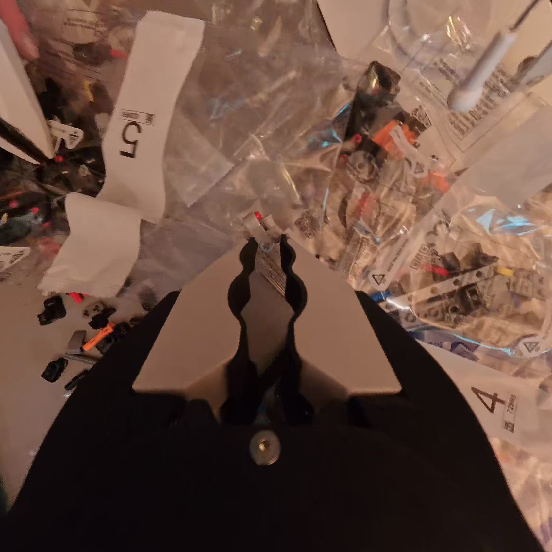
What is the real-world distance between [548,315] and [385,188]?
0.127 metres

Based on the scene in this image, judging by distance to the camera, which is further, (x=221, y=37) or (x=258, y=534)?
(x=221, y=37)

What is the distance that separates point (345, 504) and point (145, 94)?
0.197 metres

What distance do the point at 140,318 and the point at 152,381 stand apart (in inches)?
5.26

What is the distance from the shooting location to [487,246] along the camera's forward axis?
0.179m

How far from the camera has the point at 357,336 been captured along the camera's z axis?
0.079 metres

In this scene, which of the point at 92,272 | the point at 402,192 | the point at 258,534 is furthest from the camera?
the point at 402,192

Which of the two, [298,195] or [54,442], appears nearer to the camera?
[54,442]

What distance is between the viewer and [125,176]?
15.4 centimetres

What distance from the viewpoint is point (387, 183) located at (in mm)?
174

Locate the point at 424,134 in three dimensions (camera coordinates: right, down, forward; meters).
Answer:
(0.103, -0.099, 0.181)

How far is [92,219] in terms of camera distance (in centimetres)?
13.1

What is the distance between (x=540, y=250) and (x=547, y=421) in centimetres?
10.7

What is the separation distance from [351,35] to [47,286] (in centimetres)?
26.0

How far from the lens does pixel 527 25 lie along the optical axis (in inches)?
7.85

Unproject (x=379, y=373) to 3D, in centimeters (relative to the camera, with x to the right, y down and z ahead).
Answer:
(2.6, 2.4, 6.9)

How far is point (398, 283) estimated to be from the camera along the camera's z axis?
0.178m

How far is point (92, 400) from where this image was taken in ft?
0.198

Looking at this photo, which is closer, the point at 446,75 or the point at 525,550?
the point at 525,550

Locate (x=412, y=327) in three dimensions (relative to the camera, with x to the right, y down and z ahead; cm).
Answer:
(9.1, 3.4, 18.0)

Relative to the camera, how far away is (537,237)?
174mm

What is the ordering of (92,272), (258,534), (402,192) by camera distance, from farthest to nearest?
(402,192), (92,272), (258,534)

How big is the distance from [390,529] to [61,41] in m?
0.306
